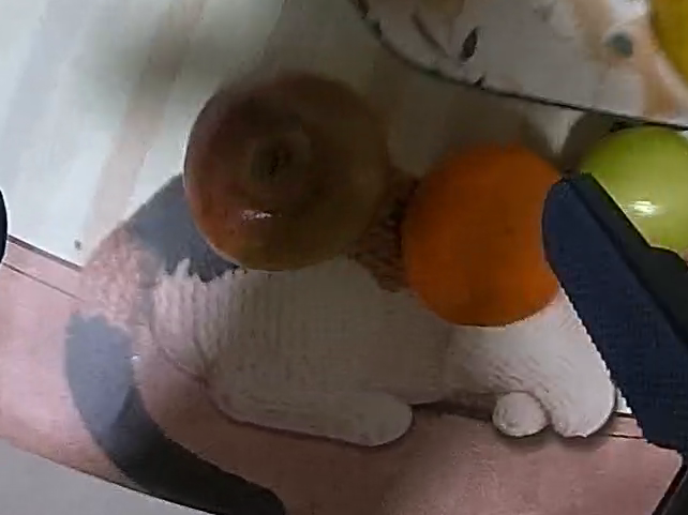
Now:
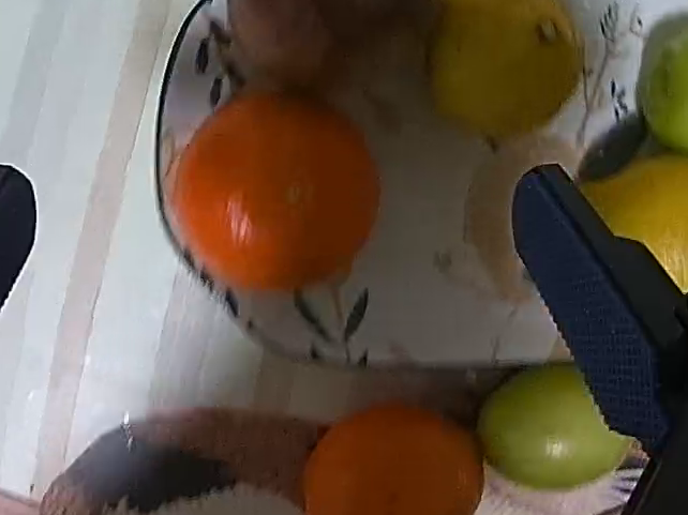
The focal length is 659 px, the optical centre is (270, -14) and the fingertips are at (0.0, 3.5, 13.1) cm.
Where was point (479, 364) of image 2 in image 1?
[580, 107]
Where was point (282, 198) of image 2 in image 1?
out of view
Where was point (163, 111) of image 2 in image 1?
out of view
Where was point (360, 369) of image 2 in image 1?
[474, 89]
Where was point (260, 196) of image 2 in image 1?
out of view
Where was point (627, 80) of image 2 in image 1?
out of view
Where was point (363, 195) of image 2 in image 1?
out of view
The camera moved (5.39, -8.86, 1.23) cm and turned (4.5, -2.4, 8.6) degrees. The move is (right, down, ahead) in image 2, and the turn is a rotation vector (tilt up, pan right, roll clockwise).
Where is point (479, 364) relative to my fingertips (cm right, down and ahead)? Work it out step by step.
Match in image 1: (580, 107)
Lens distortion: too large to triangulate
Estimated depth ~ 19.3 cm
Right of the camera ~ 7.3 cm
Down from the camera ~ 13.1 cm
From the fingertips = (right, down, depth) - fingertips = (7.3, 13.1, 19.3) - (0.0, 3.5, 13.1) = (7.3, 9.6, 6.2) cm
Between the fingers? no
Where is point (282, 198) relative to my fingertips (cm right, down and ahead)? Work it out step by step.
Match in image 1: out of view, so can't triangulate
Estimated depth ~ 17.9 cm
Right of the camera ~ 0.3 cm
Down from the camera ~ 6.0 cm
From the fingertips = (right, down, depth) - fingertips = (0.3, 6.0, 17.9) - (0.0, 3.5, 13.1) = (0.3, 2.5, 4.8) cm
Between the fingers? no
